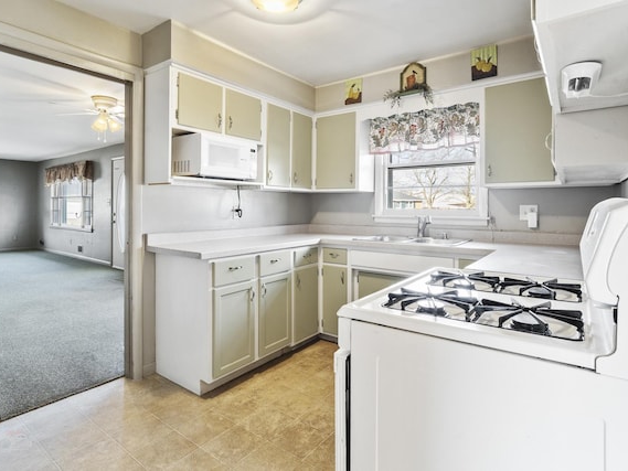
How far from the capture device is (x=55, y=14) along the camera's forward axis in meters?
2.16

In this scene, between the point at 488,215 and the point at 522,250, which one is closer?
the point at 522,250

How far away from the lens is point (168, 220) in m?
2.75

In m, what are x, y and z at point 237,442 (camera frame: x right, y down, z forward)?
(-0.38, 1.05, 1.89)

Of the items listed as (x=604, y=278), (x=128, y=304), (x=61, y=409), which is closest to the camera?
(x=604, y=278)

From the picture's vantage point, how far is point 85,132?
619cm

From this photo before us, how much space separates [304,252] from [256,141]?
0.98 metres

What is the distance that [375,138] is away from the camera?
3370 mm

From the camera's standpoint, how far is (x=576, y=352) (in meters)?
0.78

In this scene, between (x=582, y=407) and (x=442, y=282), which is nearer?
(x=582, y=407)

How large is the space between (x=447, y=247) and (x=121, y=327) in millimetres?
3112

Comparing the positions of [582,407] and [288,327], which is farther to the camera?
[288,327]

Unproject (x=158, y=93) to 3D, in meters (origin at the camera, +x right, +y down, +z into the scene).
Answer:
(-1.04, -0.95, 2.50)

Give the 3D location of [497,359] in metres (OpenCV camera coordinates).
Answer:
(0.43, 0.29, 0.87)

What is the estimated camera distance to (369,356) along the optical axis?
108 cm

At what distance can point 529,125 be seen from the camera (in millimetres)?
2567

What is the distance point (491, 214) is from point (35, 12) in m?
3.28

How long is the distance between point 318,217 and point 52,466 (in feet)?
9.51

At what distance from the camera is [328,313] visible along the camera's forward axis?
3229 millimetres

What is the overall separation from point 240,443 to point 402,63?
117 inches

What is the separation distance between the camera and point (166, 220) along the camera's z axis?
108 inches

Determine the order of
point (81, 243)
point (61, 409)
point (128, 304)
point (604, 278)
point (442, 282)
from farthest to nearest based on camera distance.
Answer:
point (81, 243) > point (128, 304) > point (61, 409) > point (442, 282) > point (604, 278)

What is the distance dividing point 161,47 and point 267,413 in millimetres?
2392
